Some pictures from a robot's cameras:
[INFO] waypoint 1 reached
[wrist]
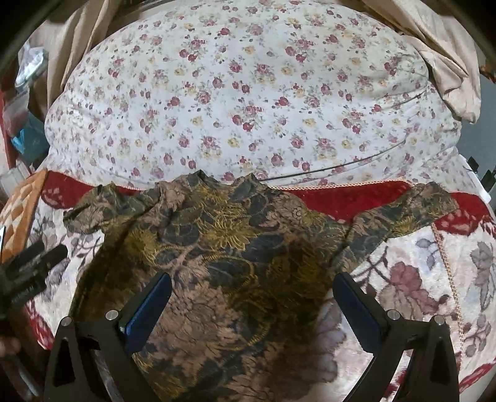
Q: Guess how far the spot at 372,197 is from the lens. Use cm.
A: 36.6 cm
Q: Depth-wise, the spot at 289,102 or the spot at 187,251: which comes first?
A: the spot at 187,251
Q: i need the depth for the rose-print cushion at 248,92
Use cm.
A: 36.6 cm
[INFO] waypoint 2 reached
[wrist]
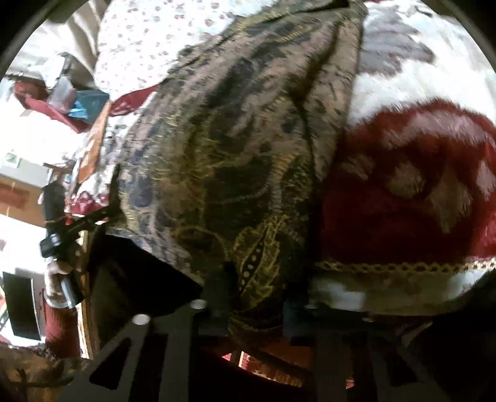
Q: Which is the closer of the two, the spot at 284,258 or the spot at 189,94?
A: the spot at 284,258
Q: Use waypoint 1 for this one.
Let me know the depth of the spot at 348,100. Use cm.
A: 36.3 cm
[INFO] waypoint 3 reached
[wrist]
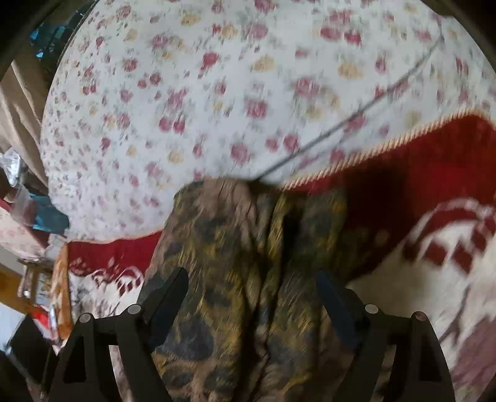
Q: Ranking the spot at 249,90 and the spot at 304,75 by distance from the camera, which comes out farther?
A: the spot at 249,90
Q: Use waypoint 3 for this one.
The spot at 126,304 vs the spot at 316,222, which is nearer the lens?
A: the spot at 316,222
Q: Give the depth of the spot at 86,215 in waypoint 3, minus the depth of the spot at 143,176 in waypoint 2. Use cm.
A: 25.1 cm
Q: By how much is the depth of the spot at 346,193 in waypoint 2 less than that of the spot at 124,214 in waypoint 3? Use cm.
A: 28.7 cm
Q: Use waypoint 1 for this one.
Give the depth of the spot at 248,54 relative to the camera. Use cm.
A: 31.5 cm
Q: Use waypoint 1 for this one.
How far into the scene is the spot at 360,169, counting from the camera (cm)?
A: 39.0 cm
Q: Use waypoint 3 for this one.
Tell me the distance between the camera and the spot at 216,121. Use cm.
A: 21.8 cm
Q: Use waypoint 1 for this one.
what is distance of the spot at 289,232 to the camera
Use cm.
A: 31.7 cm
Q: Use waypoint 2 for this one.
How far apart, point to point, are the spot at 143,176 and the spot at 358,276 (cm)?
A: 24.1 cm
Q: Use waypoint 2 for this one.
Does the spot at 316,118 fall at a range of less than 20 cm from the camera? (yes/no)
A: yes
